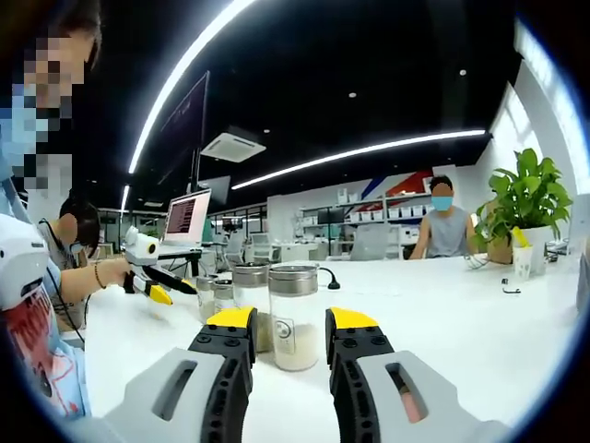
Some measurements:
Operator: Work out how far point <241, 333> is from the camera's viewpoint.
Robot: ~78 mm
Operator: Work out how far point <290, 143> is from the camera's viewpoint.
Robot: ~3590 mm
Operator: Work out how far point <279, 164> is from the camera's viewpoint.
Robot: ~4529 mm
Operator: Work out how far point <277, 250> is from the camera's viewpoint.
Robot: ~3875 mm
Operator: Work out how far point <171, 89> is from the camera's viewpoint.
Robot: ~1469 mm
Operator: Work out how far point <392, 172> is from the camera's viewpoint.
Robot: ~4831 mm
